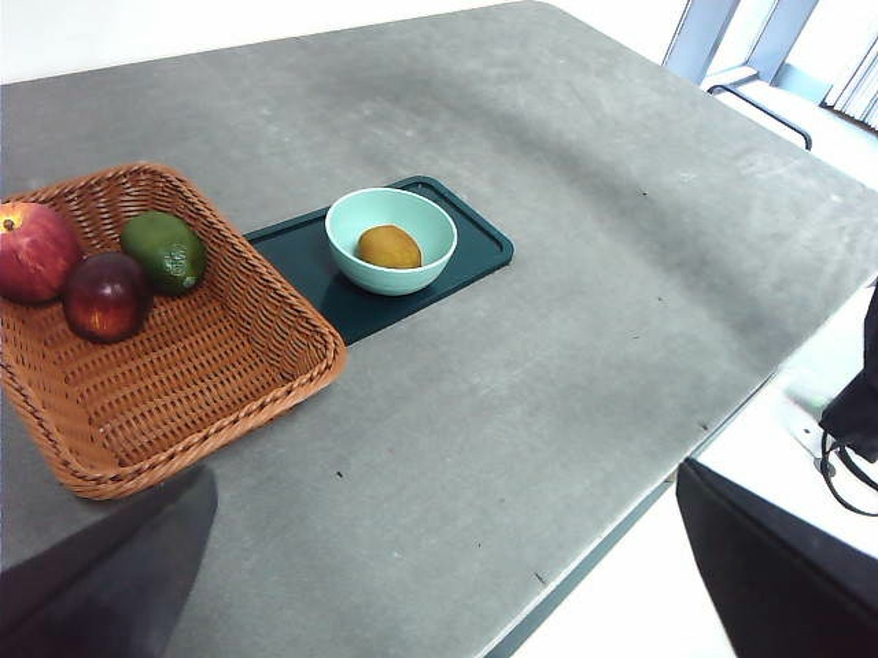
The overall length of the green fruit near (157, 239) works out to 7 cm.
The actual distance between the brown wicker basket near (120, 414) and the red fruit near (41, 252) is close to 13 cm.
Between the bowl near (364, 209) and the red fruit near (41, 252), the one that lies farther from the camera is the bowl.
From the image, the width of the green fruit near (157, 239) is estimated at 5 cm.
